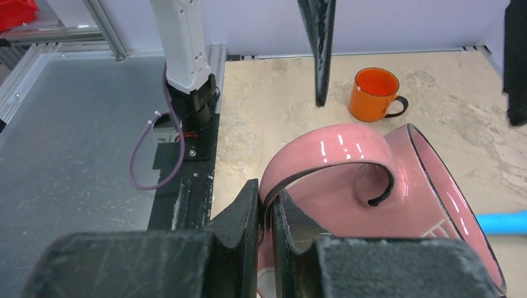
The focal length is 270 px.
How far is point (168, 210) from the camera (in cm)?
49.8
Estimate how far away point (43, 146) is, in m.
0.60
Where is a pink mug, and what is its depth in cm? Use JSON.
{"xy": [368, 181], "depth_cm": 12.8}
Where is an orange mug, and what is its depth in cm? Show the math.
Position in the image: (376, 86)
Edge pixels: (378, 68), (378, 120)
Size in pixels = 120 - 68 = 52 px
Actual size ≈ 11.0 cm
Depth = focal length · actual size / size in pixels = 270 · 11.0 / 52 = 57.1 cm
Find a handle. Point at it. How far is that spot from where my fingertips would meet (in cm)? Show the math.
Where the fingertips would meet: pixel (264, 200), depth ≈ 14.8 cm
Handle: pixel (506, 223), depth ≈ 43.3 cm
Ahead = object depth - fingertip depth = 43.3 - 14.8 = 28.5 cm
Right of the fingertips ≈ 38.8 cm
Down from the fingertips ≈ 8.9 cm
Total distance = √(ahead² + right² + down²) = √(28.5² + 38.8² + 8.9²) = 49.0 cm
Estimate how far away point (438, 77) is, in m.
0.68
